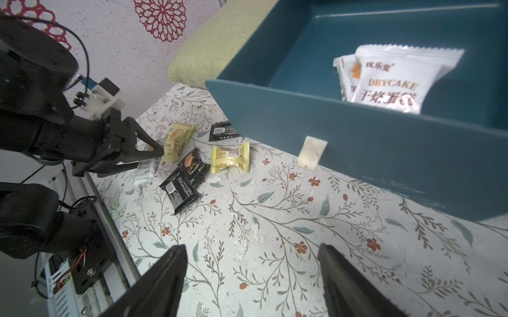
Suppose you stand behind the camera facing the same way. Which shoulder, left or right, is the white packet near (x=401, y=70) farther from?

Left

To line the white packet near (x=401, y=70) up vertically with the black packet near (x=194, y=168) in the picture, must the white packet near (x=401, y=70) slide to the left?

Yes

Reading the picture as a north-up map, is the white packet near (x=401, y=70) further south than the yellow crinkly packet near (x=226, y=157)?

No

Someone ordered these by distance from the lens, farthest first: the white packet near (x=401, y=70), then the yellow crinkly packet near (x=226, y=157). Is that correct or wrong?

Wrong

